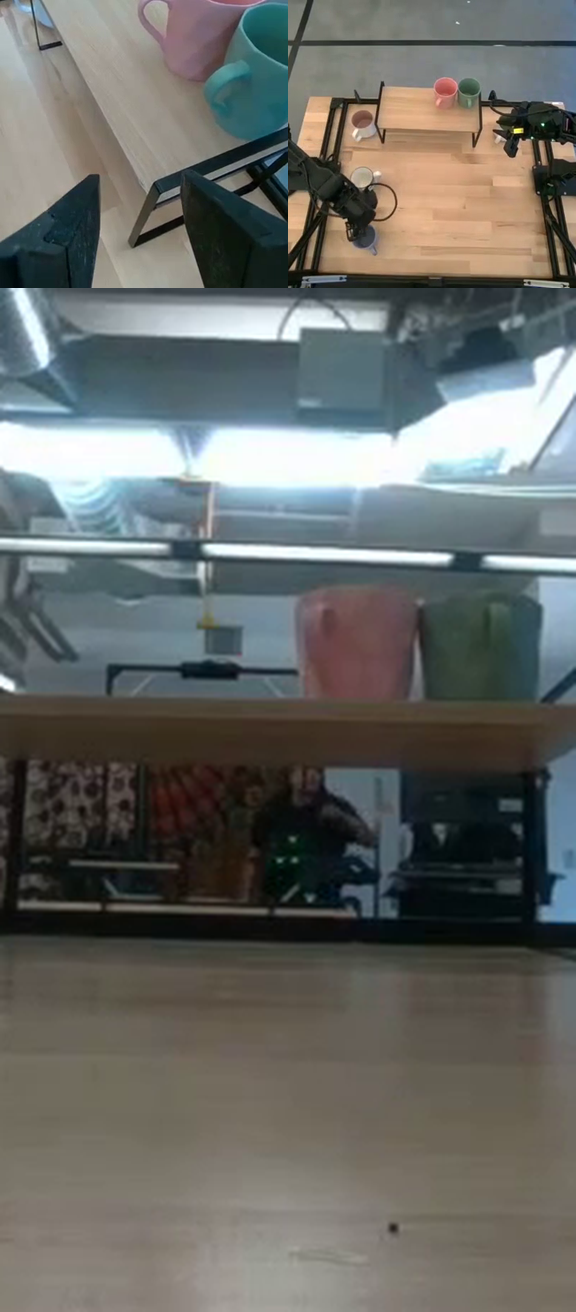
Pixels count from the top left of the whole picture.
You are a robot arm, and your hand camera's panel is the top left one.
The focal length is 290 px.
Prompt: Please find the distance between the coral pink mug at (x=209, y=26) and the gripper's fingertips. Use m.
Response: 0.204 metres.

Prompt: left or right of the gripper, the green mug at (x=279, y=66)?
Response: Right.

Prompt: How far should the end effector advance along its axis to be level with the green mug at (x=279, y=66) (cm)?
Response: 11.3 centimetres.

